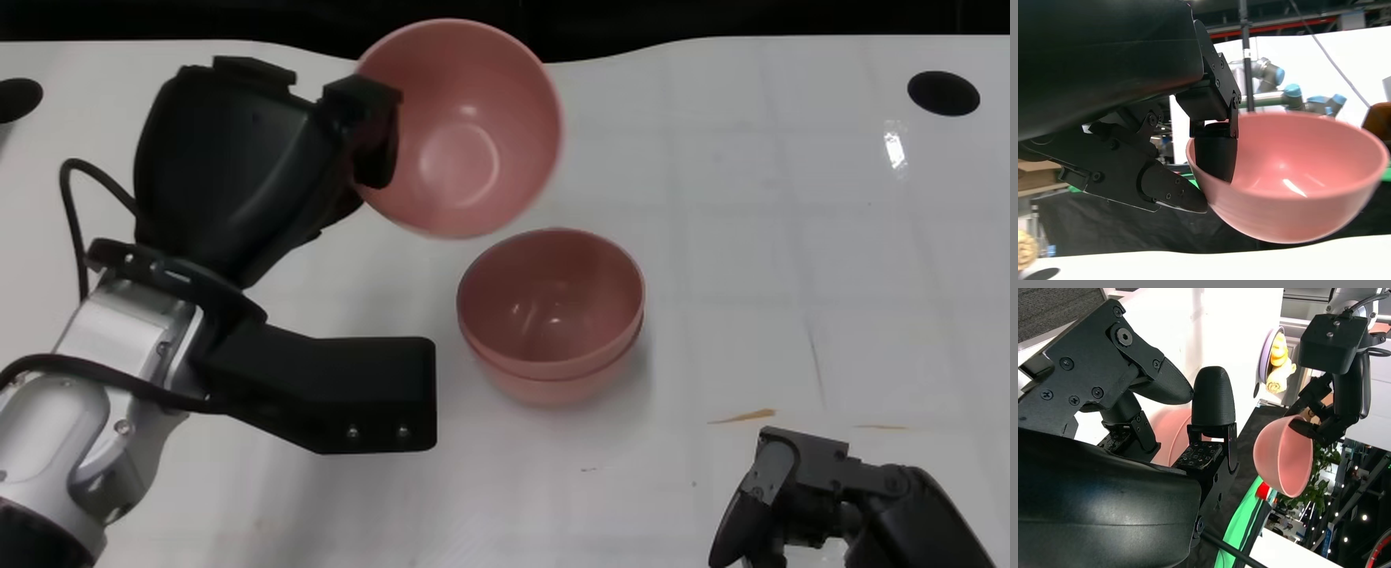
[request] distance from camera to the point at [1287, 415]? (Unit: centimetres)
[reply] 37.3
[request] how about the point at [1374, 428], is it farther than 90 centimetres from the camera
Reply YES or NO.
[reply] YES
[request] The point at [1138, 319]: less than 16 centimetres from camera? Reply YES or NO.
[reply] NO
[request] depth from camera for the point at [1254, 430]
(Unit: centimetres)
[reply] 104.9
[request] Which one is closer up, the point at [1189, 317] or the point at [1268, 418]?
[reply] point at [1189, 317]
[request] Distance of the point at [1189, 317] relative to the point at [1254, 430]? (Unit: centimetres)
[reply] 76.4
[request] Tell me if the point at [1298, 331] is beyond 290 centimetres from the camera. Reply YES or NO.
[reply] NO
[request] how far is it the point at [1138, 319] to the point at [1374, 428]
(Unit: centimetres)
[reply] 240.4
